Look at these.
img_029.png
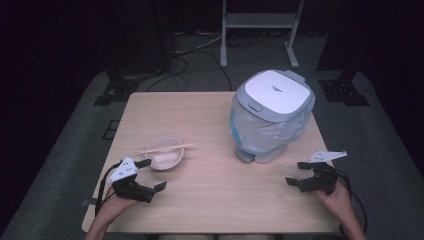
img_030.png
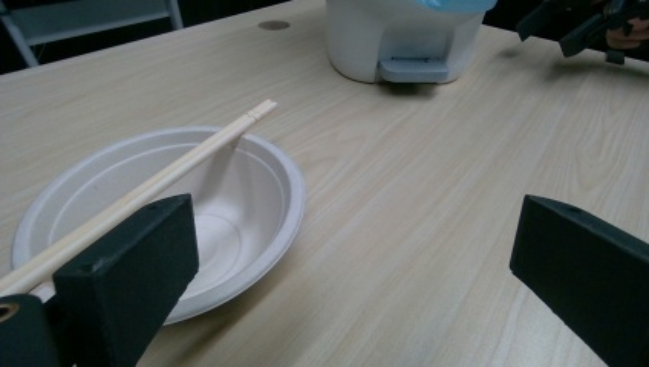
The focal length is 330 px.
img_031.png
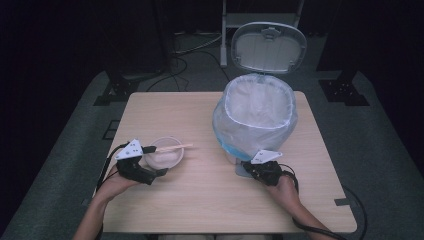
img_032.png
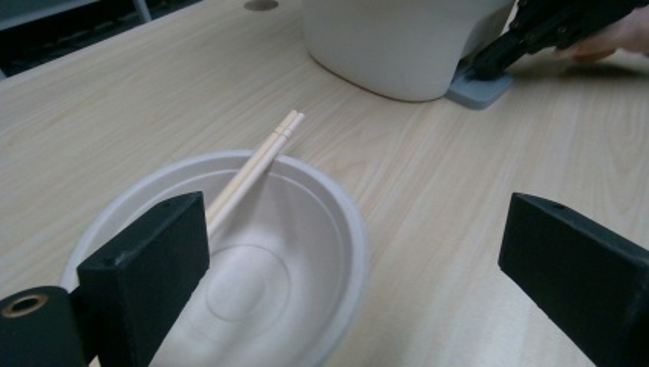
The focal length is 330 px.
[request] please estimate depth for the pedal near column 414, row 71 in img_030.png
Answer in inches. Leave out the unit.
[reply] 13.1
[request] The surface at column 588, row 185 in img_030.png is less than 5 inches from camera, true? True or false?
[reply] false
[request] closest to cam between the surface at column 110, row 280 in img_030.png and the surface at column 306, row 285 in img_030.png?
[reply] surface at column 110, row 280 in img_030.png
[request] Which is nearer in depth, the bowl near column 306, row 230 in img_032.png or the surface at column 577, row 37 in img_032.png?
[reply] bowl near column 306, row 230 in img_032.png
